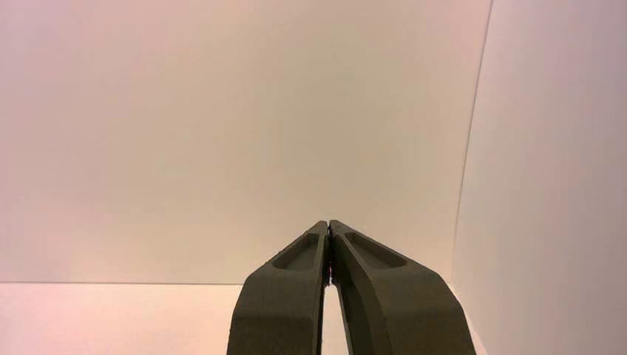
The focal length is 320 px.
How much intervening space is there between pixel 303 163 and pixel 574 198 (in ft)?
1.284

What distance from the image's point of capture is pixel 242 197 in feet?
2.001

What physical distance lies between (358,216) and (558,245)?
1.023 ft

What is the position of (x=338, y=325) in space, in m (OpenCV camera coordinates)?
(0.054, 0.267, 0.569)

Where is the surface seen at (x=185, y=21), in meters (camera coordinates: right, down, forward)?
(-0.205, -0.261, 0.518)

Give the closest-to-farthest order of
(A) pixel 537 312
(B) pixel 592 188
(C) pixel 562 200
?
1. (B) pixel 592 188
2. (C) pixel 562 200
3. (A) pixel 537 312

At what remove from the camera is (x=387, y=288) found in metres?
0.076

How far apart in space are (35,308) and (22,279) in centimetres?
12.1

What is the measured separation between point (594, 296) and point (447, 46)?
0.402 meters

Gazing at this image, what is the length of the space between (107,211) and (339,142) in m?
0.487

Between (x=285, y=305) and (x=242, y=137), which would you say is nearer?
(x=285, y=305)

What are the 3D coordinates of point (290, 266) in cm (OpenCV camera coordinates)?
(-0.5, 2.5, 9.0)

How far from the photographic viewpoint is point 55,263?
0.681 meters

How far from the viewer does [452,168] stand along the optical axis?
1.902 ft

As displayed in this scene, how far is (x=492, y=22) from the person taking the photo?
50.8 centimetres

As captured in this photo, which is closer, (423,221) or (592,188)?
(592,188)

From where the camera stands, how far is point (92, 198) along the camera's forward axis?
627 mm

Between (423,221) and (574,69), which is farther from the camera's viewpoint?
(423,221)

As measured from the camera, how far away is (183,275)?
0.674 metres

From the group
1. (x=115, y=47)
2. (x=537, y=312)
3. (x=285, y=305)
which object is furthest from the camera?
(x=115, y=47)

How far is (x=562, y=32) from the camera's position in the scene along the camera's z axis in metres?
0.376

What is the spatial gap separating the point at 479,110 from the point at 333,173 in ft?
0.906

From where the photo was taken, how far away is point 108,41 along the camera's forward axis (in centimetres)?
53.2
